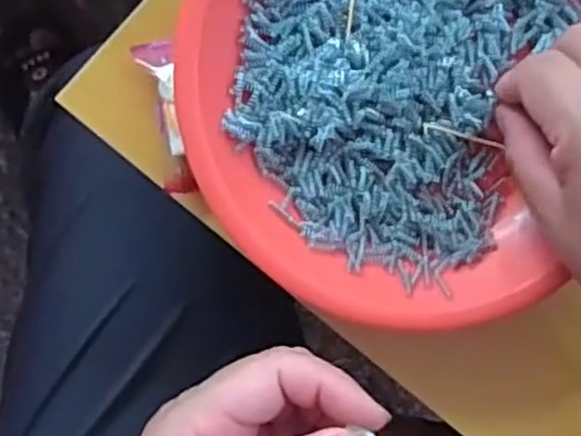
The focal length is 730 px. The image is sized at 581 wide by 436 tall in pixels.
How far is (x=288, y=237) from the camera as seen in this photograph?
11.39 inches

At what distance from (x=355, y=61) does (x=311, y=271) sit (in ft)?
0.285

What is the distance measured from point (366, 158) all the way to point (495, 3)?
0.285ft

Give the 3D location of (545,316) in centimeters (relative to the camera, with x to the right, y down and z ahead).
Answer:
(11.6, 4.4, 32.4)

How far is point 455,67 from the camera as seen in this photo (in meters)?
0.296

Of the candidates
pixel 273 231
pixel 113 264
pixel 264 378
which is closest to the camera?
pixel 264 378

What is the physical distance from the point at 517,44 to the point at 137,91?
16.0cm

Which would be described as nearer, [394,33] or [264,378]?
[264,378]

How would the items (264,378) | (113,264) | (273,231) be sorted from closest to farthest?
(264,378)
(273,231)
(113,264)

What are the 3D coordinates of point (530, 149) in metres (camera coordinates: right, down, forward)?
(0.093, -0.027, 0.274)

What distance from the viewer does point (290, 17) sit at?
29.3 cm

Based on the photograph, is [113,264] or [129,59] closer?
[129,59]

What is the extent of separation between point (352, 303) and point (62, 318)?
0.548 feet

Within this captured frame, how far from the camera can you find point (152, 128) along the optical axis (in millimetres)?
292

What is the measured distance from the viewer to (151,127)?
0.292m

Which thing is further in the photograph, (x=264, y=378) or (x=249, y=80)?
(x=249, y=80)

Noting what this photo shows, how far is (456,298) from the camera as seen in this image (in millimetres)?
293

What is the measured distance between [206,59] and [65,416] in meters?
0.206

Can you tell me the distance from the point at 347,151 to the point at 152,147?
0.257 feet

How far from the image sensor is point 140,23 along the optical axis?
0.965 ft

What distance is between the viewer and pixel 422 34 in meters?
0.292

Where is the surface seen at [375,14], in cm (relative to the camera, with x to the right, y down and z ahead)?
(3.5, -8.4, 29.2)

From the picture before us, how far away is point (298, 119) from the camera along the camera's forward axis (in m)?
0.290
